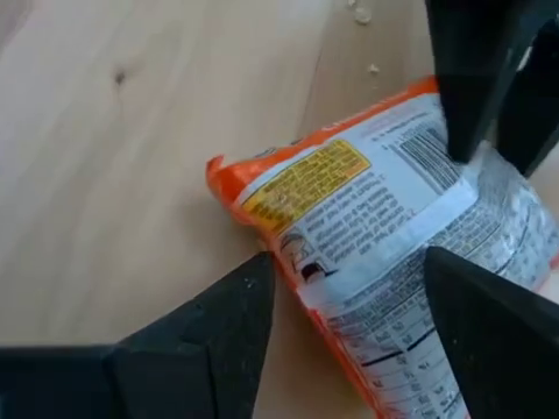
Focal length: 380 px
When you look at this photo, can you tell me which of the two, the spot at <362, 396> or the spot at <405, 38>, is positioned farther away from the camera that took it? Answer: the spot at <405, 38>
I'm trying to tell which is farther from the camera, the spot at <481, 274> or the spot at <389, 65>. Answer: the spot at <389, 65>
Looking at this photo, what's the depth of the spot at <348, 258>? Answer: 10.0 centimetres
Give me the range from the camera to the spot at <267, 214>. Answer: 10.5 centimetres
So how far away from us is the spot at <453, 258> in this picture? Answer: 9.4 centimetres
